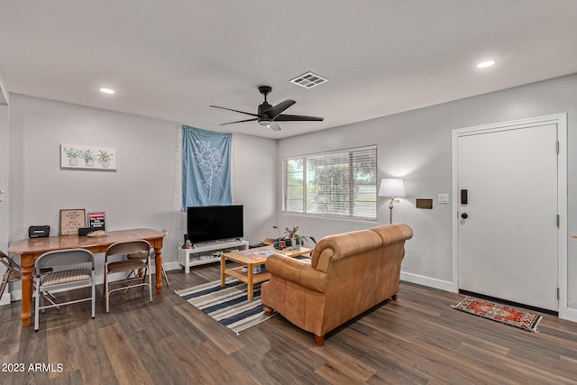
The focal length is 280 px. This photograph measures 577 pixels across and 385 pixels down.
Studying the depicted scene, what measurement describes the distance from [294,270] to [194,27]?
2202 millimetres

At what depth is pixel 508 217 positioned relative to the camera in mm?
3371

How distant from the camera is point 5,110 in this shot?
3.41m

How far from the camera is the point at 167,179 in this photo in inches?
191

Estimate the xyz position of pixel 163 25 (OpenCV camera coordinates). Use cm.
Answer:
(-94, -125, 208)

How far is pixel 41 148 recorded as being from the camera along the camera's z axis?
376 cm

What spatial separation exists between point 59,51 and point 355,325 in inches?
151

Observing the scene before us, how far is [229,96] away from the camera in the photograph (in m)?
3.60

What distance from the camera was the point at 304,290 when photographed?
8.48 ft

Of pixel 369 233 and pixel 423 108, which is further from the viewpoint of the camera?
pixel 423 108

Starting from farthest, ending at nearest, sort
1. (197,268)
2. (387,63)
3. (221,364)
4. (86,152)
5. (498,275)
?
(197,268) > (86,152) > (498,275) > (387,63) > (221,364)

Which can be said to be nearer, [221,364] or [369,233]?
[221,364]

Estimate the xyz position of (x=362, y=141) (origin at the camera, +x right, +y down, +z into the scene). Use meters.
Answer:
(1.30, -0.90, 4.87)

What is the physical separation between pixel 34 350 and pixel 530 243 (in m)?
5.16

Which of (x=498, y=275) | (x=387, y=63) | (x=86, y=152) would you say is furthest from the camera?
(x=86, y=152)

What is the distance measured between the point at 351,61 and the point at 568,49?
1848 mm

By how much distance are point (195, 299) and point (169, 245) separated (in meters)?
1.71

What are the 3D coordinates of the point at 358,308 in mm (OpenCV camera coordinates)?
(725, 1207, 2879)

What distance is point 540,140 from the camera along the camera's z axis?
3150 millimetres

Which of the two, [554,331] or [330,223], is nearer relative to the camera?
[554,331]

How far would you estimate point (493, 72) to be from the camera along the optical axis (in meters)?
2.88

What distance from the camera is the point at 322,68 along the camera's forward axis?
2.80m

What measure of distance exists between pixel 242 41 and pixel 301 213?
4182 millimetres
